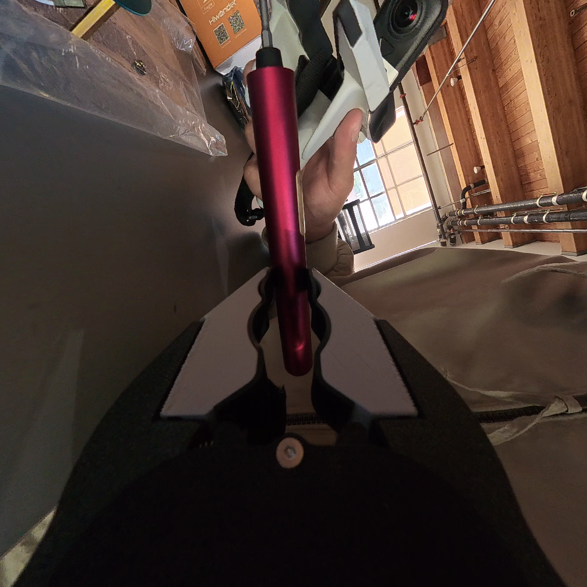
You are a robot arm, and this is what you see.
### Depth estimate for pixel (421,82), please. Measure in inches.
Approximately 192.0 in.

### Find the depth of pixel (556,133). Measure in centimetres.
264.5 cm.

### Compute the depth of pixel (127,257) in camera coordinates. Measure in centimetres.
12.8 cm, roughly.

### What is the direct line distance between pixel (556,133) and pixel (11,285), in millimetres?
Looks like 4245 mm.

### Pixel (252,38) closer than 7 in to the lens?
no

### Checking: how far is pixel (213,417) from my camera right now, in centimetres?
Approximately 6.3 cm.

